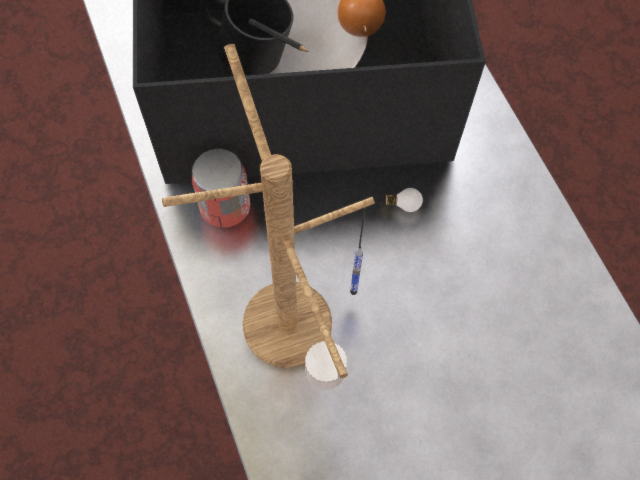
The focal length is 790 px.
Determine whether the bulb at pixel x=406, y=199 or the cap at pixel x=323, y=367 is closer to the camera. the cap
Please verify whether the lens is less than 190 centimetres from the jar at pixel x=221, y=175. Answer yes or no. yes
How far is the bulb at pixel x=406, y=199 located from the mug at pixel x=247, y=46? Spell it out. twenty-nine centimetres
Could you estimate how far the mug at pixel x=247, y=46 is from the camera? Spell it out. one hundred two centimetres
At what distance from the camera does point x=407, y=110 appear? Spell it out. ninety-eight centimetres
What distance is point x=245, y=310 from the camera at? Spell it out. ninety-nine centimetres
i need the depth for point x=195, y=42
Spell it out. one hundred eighteen centimetres
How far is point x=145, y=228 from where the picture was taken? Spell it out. one hundred ninety centimetres
